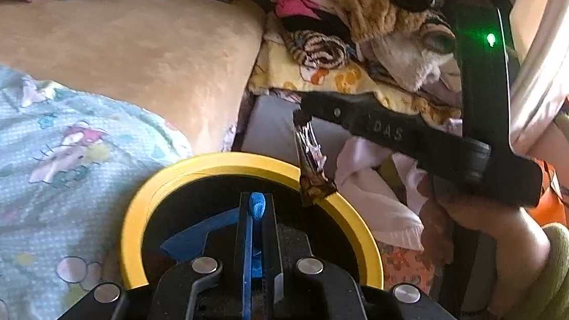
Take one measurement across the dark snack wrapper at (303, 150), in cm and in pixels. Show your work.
Physical span ≈ 6.9 cm
Opposite edges: (293, 121), (321, 199)
Apparent span = √((321 - 293)² + (199 - 121)²) = 83 px
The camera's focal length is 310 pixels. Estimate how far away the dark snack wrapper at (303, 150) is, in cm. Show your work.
Distance from the camera = focal length · physical span / apparent span = 310 · 6.9 / 83 = 25.8 cm
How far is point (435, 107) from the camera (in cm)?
101.2
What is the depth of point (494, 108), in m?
0.13
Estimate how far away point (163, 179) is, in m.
0.33
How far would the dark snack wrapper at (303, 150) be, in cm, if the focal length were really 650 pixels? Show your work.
Distance from the camera = focal length · physical span / apparent span = 650 · 6.9 / 83 = 54.0 cm
